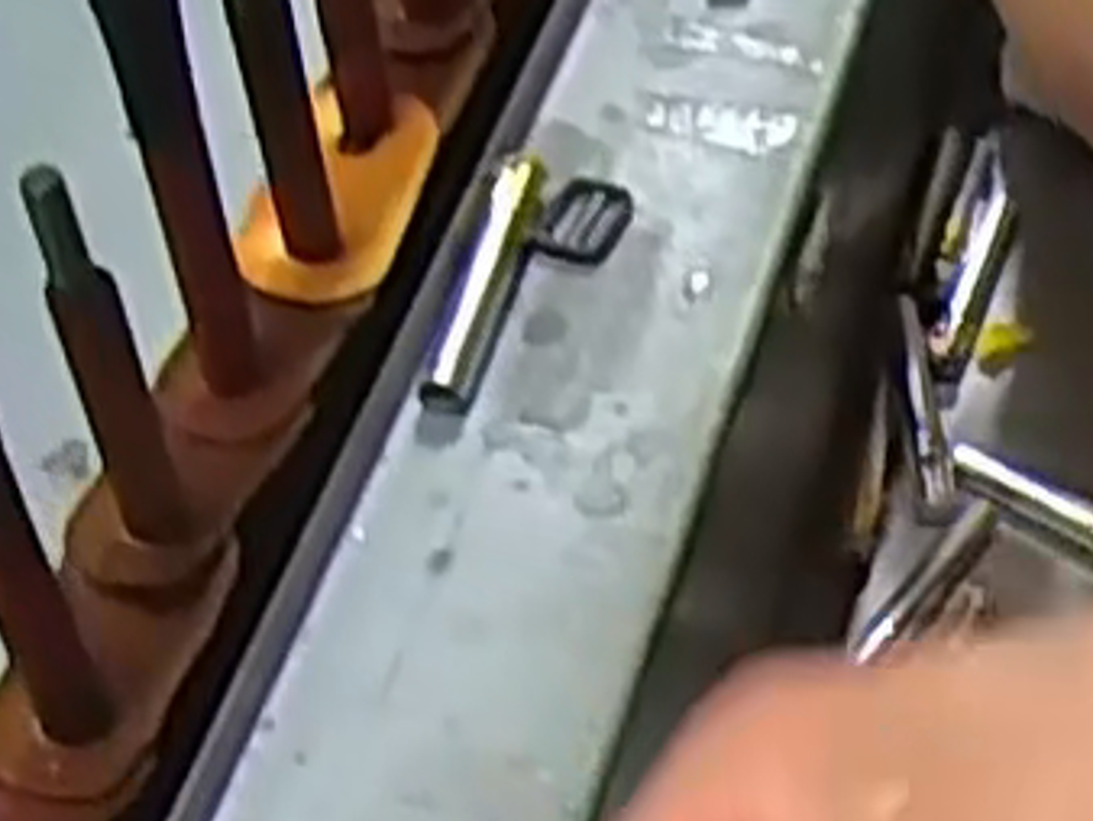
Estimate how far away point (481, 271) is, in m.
0.622
